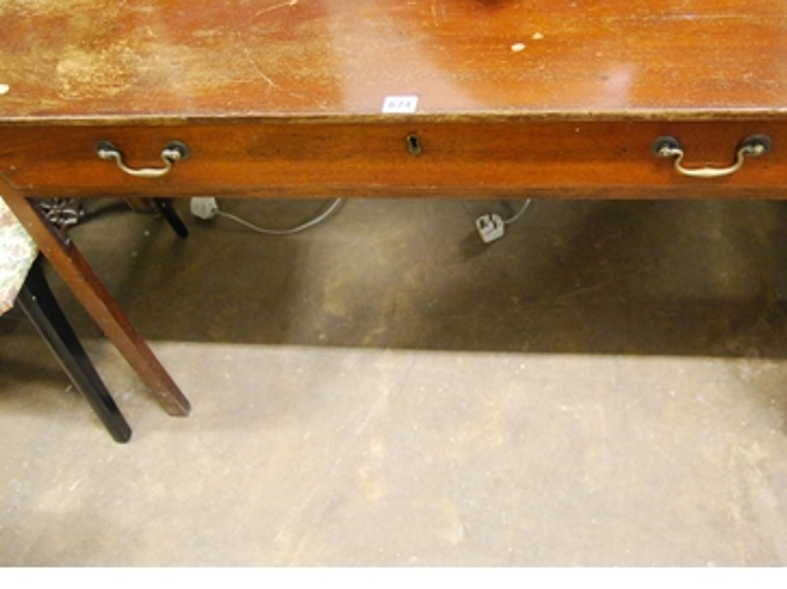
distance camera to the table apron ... 102.7 centimetres
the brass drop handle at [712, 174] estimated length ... 10.7 centimetres
